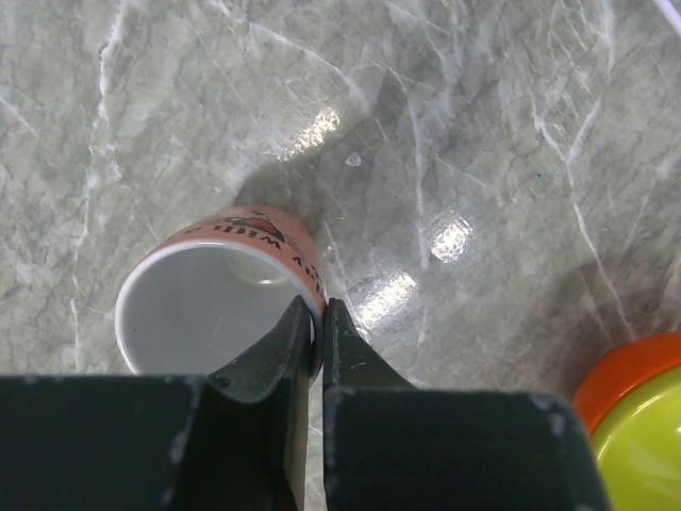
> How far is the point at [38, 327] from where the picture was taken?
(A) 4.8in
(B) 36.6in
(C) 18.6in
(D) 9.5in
D
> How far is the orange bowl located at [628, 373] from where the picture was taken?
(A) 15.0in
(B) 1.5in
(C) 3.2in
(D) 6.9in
D
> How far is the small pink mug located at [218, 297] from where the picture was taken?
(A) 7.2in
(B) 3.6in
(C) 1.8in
A
